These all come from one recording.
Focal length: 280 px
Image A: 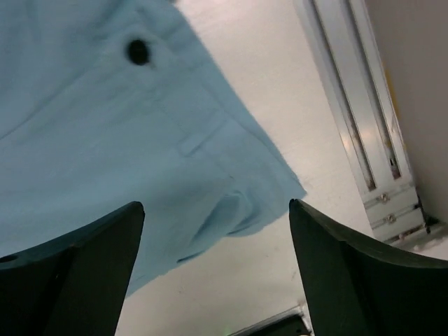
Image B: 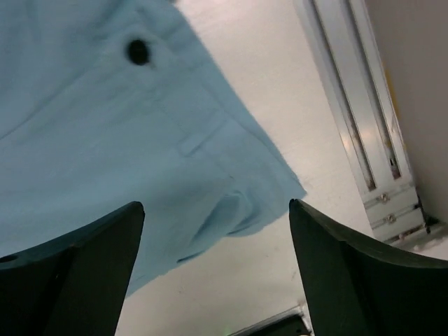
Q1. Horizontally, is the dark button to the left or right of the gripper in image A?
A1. left

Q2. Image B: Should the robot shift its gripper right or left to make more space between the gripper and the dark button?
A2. right

